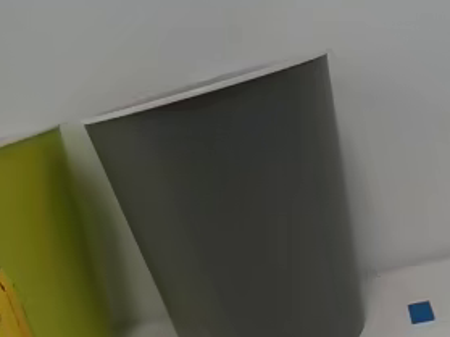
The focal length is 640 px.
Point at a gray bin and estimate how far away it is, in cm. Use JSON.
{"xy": [244, 220], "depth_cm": 44.6}
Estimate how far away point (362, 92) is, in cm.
59.2
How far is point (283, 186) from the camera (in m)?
0.445
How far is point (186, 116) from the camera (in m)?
0.414
